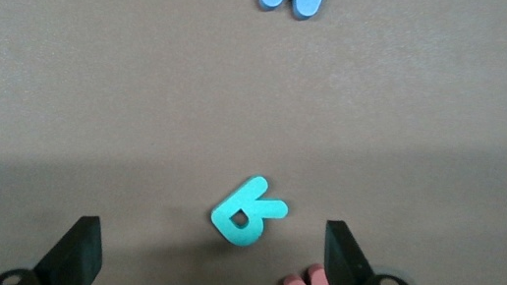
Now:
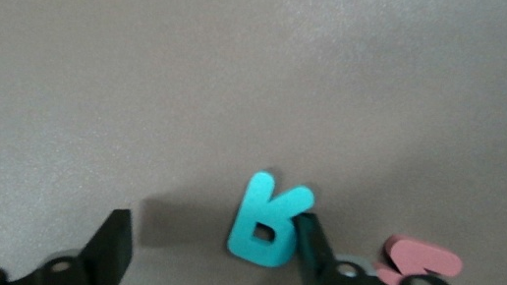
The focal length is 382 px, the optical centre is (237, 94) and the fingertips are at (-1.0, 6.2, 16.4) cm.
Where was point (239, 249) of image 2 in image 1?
[218, 221]
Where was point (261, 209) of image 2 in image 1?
[248, 201]
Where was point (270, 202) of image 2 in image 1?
[257, 200]
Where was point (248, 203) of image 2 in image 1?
[242, 194]
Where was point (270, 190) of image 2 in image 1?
[262, 192]
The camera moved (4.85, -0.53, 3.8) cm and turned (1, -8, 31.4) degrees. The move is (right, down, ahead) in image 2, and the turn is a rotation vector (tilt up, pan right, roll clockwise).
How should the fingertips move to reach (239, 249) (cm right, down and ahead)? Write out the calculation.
Match in image 1: (218, 221)
Lens distortion: small
Without the rotation = (218, 221) rotated by (-1, 8, -31.4) degrees = (341, 207)
Parallax in x = 341 - 239 = 102 px
Pixels from centre = 341 - 237 = 104 px
Depth = (focal length * move right - pixels from centre * move ahead) / parallax = (382 * 4.85 - 104 * 3.8) / 102 = (1852.7 - 395.2) / 102 = 1457.5 / 102 = 14.3 cm
Right of the camera = (x - centre x) * depth / focal length = (239 - 237) * 14.3 / 382 = 0.1 cm
Down from the camera = (y - centre y) * depth / focal length = (249 - 94) * 14.3 / 382 = 5.8 cm
From the fingertips = (right, down, depth) - fingertips = (0.1, 5.8, 14.3) - (-1.0, 6.2, 16.4) = (1.1, -0.4, -2.1) cm
If I closed now, would that point be between the fingertips? yes
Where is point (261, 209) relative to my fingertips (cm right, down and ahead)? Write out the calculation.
Match in image 1: (248, 201)
Lens distortion: small
Without the rotation = (248, 201) rotated by (-1, 8, -31.4) degrees = (357, 174)
Parallax in x = 357 - 261 = 96 px
Pixels from centre = 357 - 237 = 120 px
Depth = (focal length * move right - pixels from centre * move ahead) / parallax = (382 * 4.85 - 120 * 3.8) / 96 = (1852.7 - 456) / 96 = 1396.7 / 96 = 14.5 cm
Right of the camera = (x - centre x) * depth / focal length = (261 - 237) * 14.5 / 382 = 0.9 cm
Down from the camera = (y - centre y) * depth / focal length = (209 - 94) * 14.5 / 382 = 4.4 cm
From the fingertips = (right, down, depth) - fingertips = (0.9, 4.4, 14.5) - (-1.0, 6.2, 16.4) = (1.9, -1.8, -1.9) cm
If I closed now, would that point be between the fingertips? no
